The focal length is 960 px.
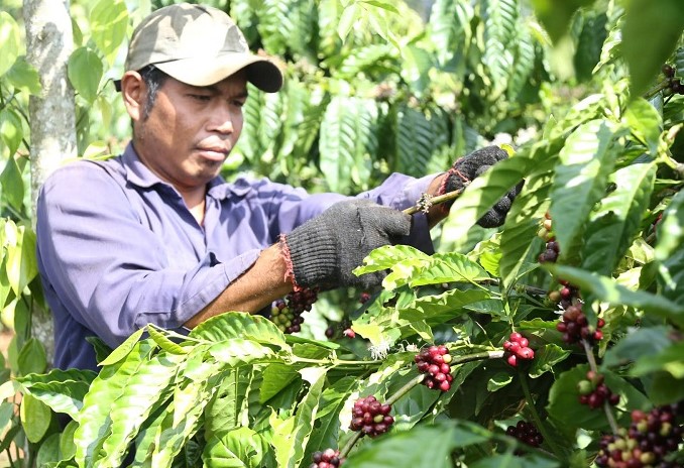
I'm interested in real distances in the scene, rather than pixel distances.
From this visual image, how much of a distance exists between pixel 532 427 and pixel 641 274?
10.9 inches

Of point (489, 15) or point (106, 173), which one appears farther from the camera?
point (489, 15)

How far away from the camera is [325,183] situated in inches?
139

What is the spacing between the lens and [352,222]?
170 centimetres

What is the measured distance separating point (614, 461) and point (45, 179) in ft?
5.09

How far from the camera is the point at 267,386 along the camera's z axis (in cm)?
141

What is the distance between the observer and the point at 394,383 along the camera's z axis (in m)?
1.31

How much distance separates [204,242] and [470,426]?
1.46 metres

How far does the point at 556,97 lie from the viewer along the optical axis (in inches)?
167

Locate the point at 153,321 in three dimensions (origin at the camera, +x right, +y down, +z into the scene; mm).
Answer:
(-342, 158, 1737)

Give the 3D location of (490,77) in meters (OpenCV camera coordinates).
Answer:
(0.50, -0.53, 3.24)

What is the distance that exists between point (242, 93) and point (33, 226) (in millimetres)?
560

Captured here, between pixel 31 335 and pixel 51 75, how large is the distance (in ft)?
1.92

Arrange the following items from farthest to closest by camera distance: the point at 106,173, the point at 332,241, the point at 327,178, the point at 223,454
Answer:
the point at 327,178, the point at 106,173, the point at 332,241, the point at 223,454

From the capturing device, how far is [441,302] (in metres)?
1.27

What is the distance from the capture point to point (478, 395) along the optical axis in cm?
133

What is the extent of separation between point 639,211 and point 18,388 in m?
1.32

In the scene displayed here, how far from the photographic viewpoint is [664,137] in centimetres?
110

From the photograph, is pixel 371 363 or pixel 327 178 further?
pixel 327 178

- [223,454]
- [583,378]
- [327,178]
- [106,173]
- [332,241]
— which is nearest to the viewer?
[583,378]

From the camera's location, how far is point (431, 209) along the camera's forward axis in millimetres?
1856

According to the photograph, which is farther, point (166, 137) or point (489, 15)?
point (489, 15)

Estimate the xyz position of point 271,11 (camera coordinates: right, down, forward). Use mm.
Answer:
(-231, -732, 3148)
